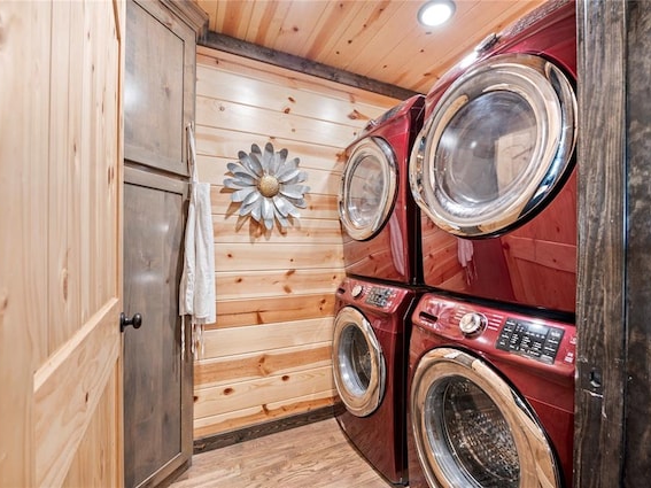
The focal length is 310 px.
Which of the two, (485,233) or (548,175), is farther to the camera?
(485,233)

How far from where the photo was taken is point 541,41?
0.85 metres

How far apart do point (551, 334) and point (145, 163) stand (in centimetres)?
158

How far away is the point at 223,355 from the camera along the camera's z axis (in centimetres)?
183

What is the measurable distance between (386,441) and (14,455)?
1.48 metres

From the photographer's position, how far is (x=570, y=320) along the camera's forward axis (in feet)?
2.66

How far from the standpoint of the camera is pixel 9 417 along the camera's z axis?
1.03 ft

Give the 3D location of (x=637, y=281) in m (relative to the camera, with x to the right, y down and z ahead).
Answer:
(0.57, 0.07, 0.54)

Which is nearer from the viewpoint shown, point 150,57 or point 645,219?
point 645,219

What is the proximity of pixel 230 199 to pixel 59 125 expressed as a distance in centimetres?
141

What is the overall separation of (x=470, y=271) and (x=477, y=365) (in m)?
0.32

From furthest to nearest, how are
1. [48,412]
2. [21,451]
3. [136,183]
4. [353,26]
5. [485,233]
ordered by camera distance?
[353,26]
[136,183]
[485,233]
[48,412]
[21,451]

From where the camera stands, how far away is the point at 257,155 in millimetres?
1891

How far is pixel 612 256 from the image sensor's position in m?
0.57

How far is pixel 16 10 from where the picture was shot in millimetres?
333

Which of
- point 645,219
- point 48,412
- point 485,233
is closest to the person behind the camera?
point 48,412

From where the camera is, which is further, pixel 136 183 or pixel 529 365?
pixel 136 183

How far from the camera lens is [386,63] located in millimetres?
2050

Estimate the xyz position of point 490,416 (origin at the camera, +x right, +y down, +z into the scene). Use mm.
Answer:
(565, 586, 1026)

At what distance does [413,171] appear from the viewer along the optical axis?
4.33ft

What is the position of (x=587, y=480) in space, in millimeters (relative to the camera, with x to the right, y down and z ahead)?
(539, 485, 613)

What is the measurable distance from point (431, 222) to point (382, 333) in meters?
0.58

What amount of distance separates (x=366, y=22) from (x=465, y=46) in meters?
0.67
